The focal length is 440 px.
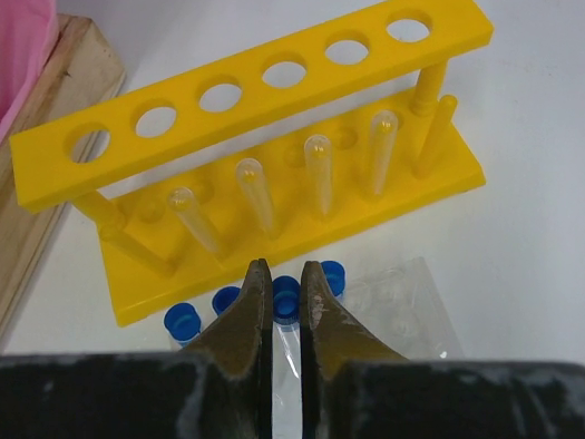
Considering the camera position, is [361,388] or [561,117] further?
[561,117]

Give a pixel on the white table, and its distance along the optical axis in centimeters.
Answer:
(557, 283), 24.0 centimeters

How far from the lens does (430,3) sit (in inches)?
8.13

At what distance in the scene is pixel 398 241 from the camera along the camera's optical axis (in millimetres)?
259

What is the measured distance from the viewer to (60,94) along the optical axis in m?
0.264

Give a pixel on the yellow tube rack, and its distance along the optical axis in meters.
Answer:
(257, 83), 0.199 meters

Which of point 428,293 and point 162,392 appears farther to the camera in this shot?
point 428,293

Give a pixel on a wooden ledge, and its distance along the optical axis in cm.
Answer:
[1,227], 24.1 cm

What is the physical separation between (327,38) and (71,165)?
131 mm

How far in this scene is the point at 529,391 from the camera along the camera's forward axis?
0.033 metres

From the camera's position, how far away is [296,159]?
27.1 centimetres

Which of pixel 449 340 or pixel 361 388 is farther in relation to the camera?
pixel 449 340

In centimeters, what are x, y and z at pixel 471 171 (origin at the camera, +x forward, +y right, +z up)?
(25.6, 10.7, 2.9)

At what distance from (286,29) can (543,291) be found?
25.3 cm

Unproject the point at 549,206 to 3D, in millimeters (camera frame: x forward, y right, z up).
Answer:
(258, 155, 8)

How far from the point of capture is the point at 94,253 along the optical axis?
0.273 m

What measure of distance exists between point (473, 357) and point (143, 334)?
0.601 feet

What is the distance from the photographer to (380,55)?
0.650 ft

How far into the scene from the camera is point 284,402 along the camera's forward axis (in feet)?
0.751

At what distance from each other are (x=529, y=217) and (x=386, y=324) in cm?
10.9
